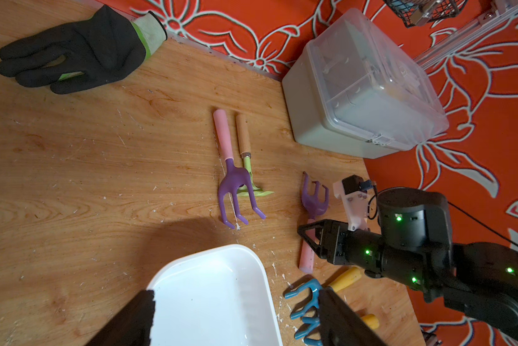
Prompt: From the camera's view, can you rule out the yellow handle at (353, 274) being to the left of the black glove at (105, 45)?
Response: yes

Prompt: Turn the image upside down: which of the black glove or the yellow handle would now appear higher?
Response: the yellow handle

Prompt: Putting the yellow handle into the spot the black glove currently occupies means moving it which way in the image, right or left?
Response: left

